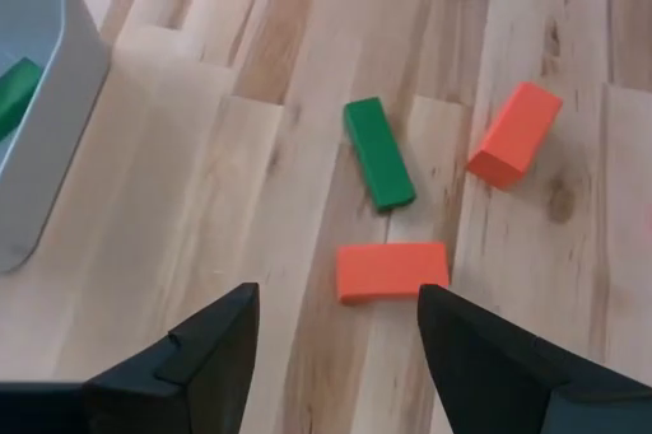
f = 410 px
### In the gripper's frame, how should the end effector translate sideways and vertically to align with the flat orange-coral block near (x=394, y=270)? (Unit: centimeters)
Move the gripper 3.7 centimetres to the right and 4.3 centimetres down.

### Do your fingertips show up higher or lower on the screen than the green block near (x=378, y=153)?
The fingertips are lower in the image.

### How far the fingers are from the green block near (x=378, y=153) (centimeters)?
It's 17.3 centimetres.

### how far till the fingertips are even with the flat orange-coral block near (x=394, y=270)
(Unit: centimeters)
11.2 centimetres forward.

